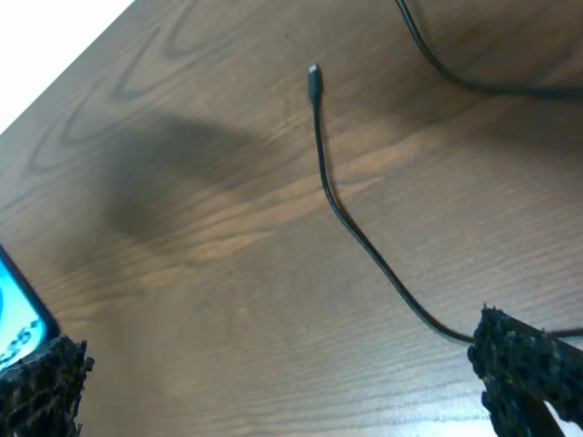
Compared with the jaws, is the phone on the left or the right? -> left
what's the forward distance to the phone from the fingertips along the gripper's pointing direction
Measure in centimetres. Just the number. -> 7.4
